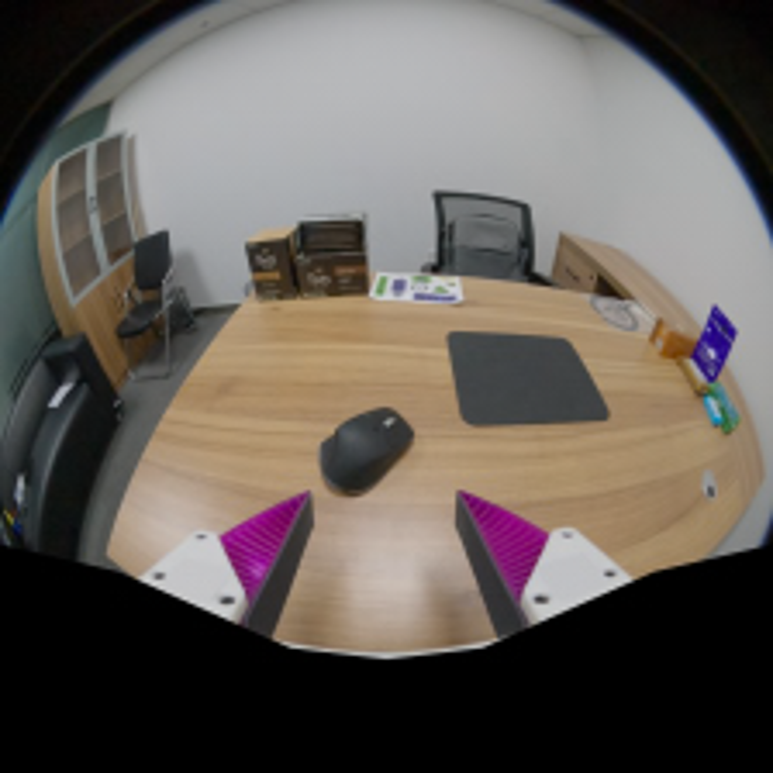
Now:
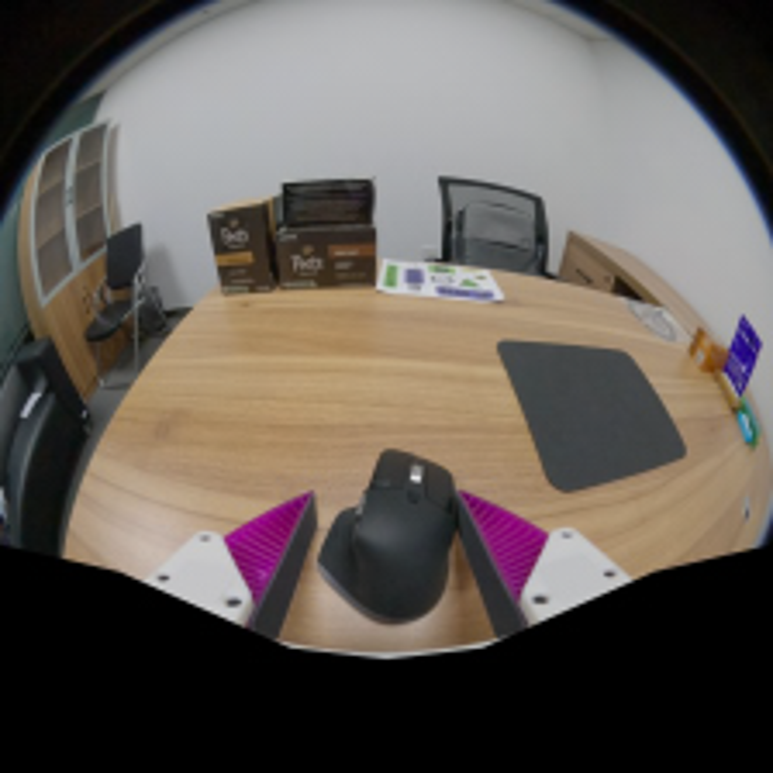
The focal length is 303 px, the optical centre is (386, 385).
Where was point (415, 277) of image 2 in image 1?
[400, 286]
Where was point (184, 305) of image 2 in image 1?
[212, 304]
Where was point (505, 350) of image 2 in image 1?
[453, 338]
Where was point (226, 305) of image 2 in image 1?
[261, 309]
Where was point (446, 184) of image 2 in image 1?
[440, 197]
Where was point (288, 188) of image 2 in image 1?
[303, 225]
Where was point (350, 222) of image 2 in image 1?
[348, 250]
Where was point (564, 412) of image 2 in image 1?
[486, 378]
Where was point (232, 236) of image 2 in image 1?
[264, 260]
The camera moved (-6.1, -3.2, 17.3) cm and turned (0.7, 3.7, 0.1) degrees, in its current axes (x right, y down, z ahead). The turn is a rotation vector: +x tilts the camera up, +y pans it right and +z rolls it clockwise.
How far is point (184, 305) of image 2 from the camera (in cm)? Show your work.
Same point in image 1: (212, 304)
Lens distortion: too large to triangulate
Depth ≈ 175.8 cm
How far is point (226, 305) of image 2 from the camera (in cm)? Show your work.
Same point in image 1: (261, 309)
Lens distortion: too large to triangulate
Depth ≈ 40.6 cm
